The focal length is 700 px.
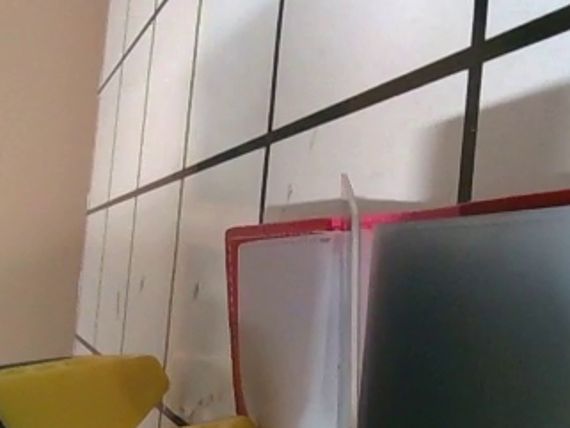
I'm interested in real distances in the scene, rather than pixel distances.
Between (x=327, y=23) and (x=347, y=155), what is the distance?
0.041 meters

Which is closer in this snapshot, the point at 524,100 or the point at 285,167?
the point at 524,100

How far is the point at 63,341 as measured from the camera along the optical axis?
0.631 m

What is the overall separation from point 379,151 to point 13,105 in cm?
55.4

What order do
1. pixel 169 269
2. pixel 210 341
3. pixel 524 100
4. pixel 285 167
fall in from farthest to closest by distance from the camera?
1. pixel 169 269
2. pixel 210 341
3. pixel 285 167
4. pixel 524 100

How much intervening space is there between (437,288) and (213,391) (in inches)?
5.75

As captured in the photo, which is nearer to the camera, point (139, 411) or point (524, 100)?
point (524, 100)

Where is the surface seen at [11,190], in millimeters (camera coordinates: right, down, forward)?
(-236, -19, 630)

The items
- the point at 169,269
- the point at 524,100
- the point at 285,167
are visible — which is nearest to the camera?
the point at 524,100

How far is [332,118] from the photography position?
17.6cm

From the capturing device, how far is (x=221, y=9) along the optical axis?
284 millimetres

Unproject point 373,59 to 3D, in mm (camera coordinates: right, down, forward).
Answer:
(20, -34, 160)

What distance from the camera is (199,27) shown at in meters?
0.310

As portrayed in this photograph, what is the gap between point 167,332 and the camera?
30.3 cm

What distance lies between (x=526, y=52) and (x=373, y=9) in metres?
0.058

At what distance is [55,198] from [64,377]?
416 mm

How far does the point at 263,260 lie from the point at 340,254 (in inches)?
1.48

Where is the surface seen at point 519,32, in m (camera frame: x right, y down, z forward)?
(0.038, -0.029, 0.114)

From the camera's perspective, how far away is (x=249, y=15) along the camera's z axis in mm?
249

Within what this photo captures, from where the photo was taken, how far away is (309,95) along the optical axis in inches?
7.50

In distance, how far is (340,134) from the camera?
0.171 metres

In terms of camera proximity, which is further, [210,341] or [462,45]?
[210,341]

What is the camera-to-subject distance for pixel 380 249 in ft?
0.402
